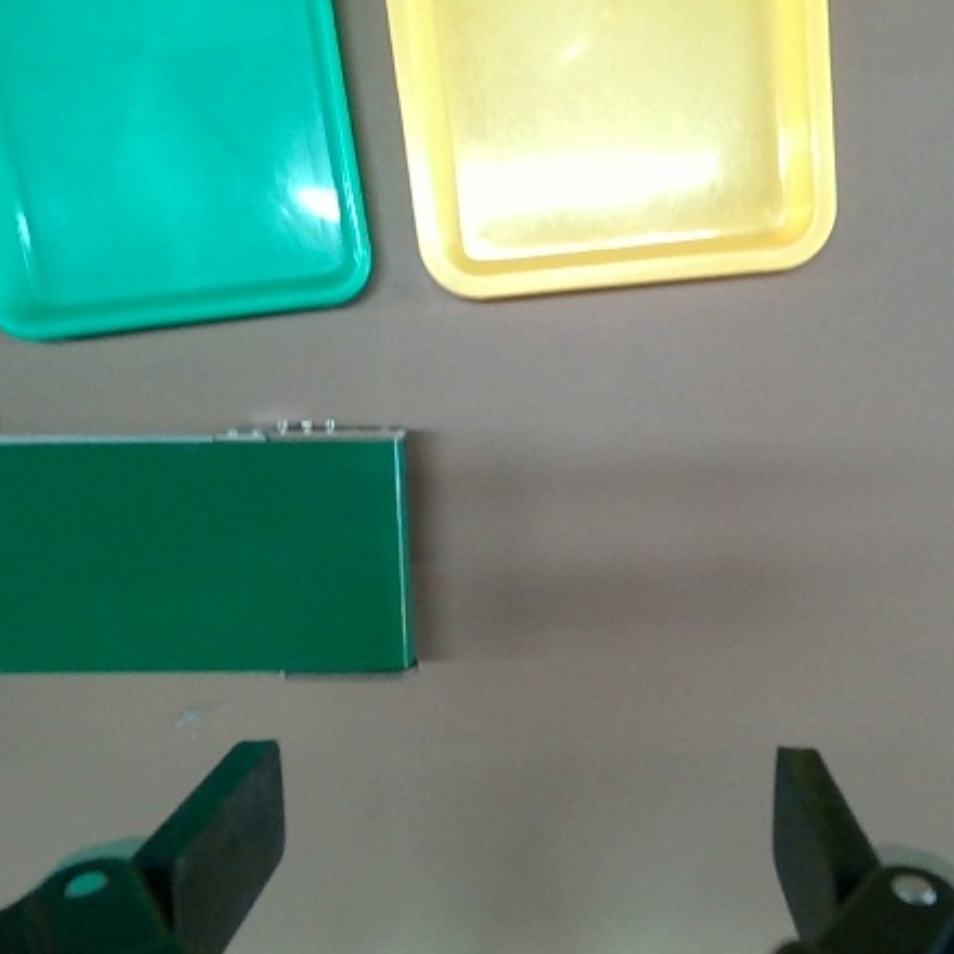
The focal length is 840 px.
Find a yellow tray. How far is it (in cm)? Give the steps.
Location: (616, 100)
Edge pixels: (403, 120), (830, 101)
Size in the image = √((830 - 403)² + (120 - 101)²) = 427 px
True size ≈ 26.2 cm
Distance = focal length · true size / size in the image = 840 · 26.2 / 427 = 51.5 cm
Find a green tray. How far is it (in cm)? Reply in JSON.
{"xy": [139, 102], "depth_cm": 53.1}
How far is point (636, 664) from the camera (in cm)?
60.8
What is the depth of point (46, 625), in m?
0.525
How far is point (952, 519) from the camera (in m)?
0.591
